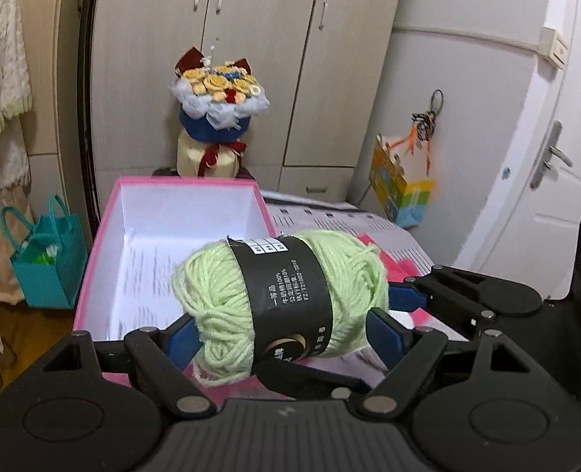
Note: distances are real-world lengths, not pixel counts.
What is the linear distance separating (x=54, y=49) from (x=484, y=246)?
1555mm

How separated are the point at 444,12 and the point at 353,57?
399 mm

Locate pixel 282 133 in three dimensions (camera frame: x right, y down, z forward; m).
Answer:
(-0.028, -0.380, 1.145)

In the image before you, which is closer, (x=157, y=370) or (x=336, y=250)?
(x=157, y=370)

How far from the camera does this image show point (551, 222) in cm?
87.4

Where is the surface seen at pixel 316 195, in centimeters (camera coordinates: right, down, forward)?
(11.4, -17.8, 138.2)

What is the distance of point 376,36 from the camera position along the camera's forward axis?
1.017 metres

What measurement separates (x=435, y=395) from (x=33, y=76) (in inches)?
50.45

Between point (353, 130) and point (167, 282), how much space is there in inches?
41.64

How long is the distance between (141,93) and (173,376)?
3.389 feet

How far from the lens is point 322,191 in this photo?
1382 millimetres

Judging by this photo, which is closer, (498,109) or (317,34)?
(498,109)

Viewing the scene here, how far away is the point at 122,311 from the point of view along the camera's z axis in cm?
35.5

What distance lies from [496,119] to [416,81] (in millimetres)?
399

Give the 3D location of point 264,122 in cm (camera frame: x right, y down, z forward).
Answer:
(-9.4, -40.8, 109.0)

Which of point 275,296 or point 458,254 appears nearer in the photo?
point 275,296

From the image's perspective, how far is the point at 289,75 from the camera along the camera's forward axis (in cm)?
101.3

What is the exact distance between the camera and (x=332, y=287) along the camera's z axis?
0.520 ft

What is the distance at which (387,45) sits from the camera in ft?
3.457

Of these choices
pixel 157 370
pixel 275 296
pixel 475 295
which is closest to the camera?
pixel 157 370

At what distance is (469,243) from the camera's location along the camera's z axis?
0.831 meters

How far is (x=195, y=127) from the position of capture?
0.775 metres

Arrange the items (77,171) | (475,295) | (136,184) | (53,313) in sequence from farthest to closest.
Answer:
(77,171) > (53,313) > (136,184) > (475,295)
